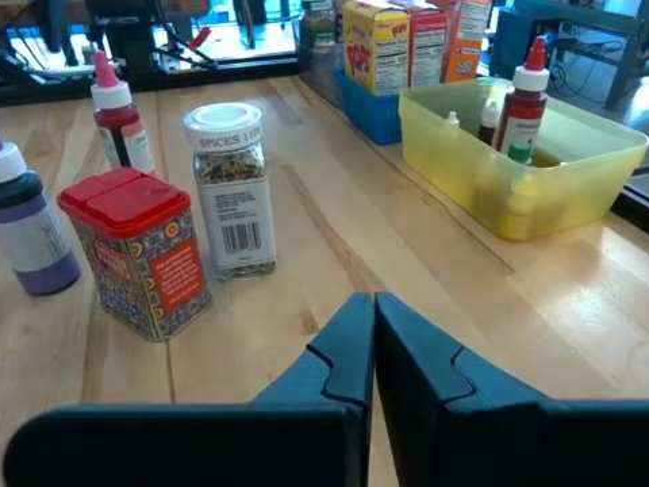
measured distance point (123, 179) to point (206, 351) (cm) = 10.8
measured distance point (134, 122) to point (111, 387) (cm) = 21.7
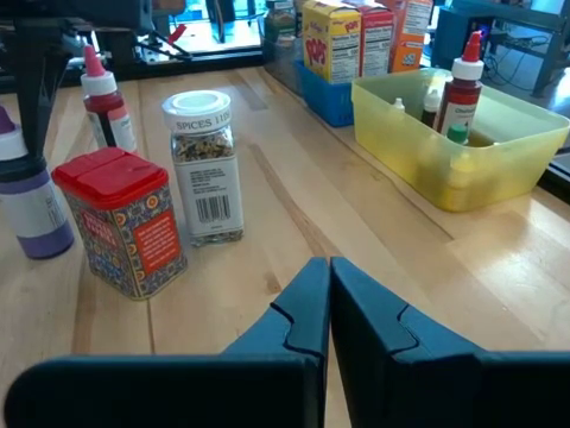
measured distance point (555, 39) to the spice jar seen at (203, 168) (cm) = 309.4
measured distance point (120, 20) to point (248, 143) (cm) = 22.5
